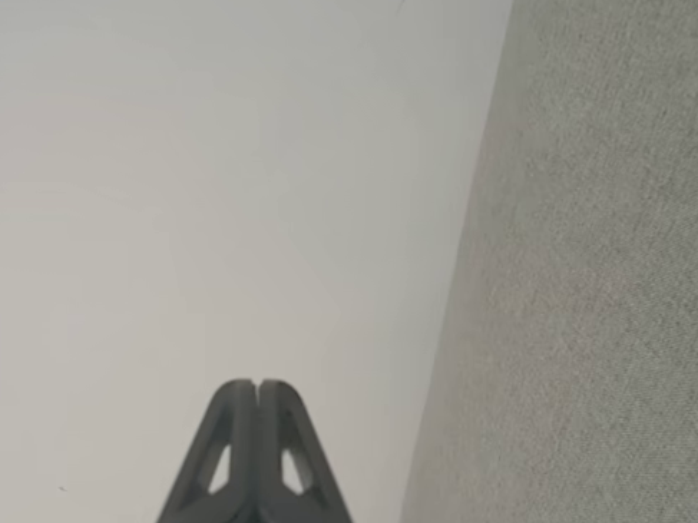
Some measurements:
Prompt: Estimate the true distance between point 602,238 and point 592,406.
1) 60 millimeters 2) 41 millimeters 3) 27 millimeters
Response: 1) 60 millimeters

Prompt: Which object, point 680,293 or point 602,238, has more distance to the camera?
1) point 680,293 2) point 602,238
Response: 2) point 602,238

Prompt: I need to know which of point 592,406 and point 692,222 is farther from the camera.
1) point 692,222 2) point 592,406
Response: 2) point 592,406

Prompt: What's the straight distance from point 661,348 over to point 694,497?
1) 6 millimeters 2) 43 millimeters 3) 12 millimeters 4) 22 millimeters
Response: 2) 43 millimeters

